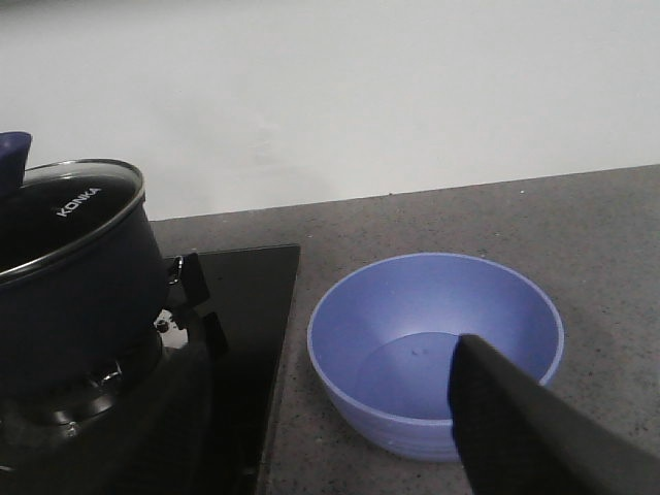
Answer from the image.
Which way should the gripper drift, left or right, to steer clear of the pot located at (84, 273)?
right

Which side of centre, left or right, is the only one the blue side handle is absent from?
right

Suppose the planner mirrors the frame horizontally. Which side, left or right, holds the blue side handle?
right

